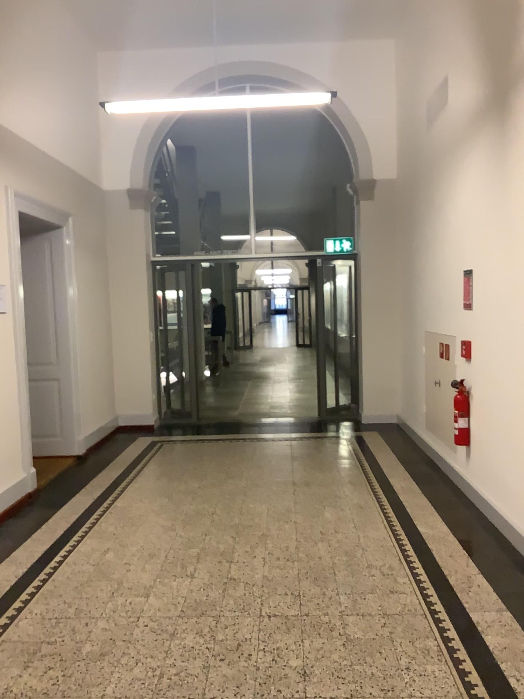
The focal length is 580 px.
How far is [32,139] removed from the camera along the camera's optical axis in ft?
15.7

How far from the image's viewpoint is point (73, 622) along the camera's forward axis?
2.82 m

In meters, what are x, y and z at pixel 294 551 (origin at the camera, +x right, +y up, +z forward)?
(0.21, -1.28, 3.55)

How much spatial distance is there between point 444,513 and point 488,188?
2270 mm

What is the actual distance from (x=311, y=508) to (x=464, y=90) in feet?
10.6

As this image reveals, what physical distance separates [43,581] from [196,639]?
3.53 feet

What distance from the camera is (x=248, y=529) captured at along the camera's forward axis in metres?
3.91

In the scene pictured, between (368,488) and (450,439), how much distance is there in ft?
2.60

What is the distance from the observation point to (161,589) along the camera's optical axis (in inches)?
123

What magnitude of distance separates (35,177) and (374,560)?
3962 millimetres

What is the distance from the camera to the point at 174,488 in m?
4.80

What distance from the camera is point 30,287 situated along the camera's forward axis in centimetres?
497

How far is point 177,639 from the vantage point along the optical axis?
2676mm

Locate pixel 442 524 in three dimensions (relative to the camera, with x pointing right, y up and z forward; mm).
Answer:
(1218, -1225, 3914)

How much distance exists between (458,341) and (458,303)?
0.30 meters

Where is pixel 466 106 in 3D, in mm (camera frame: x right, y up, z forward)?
(1471, 1681, 4164)

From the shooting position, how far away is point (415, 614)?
2803 mm

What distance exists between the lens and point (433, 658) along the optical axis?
2.47 m
